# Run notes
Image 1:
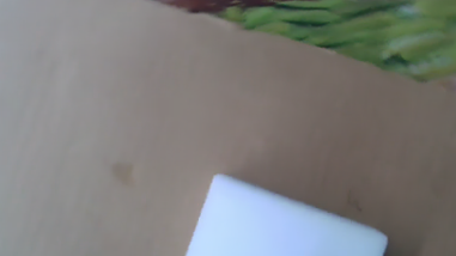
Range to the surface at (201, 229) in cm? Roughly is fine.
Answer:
29 cm.
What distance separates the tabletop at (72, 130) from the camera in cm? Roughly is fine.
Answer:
33 cm.
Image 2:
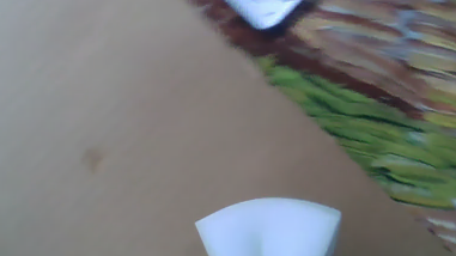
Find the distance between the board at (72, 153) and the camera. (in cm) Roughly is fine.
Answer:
33 cm.
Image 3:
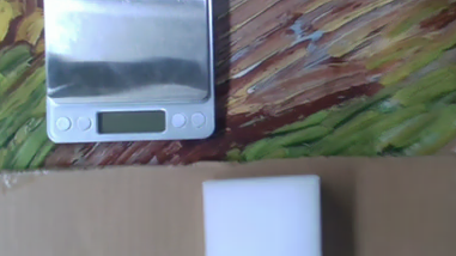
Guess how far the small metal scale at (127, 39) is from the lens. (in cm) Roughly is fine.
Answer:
35 cm.
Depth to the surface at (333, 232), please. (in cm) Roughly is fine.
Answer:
34 cm.
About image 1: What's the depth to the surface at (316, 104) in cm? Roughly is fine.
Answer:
32 cm.
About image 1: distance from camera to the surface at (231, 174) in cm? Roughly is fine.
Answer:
32 cm.
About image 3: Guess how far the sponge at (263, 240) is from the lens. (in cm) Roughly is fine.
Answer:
31 cm.
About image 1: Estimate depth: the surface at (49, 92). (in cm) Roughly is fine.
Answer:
33 cm.
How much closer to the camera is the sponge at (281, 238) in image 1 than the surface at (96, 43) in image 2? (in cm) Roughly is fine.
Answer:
5 cm.
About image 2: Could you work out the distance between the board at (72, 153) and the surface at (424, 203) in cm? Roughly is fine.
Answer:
22 cm.
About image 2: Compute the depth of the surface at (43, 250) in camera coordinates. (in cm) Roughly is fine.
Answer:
32 cm.
